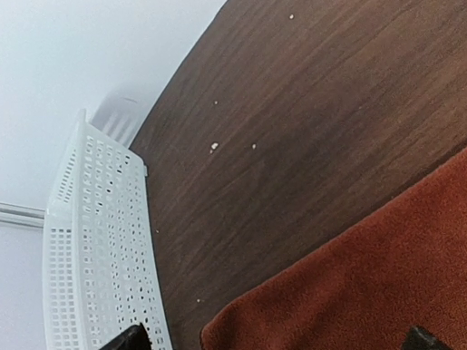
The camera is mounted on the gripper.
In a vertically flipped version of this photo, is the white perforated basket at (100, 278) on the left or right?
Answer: left
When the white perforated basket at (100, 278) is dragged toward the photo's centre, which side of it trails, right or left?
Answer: left
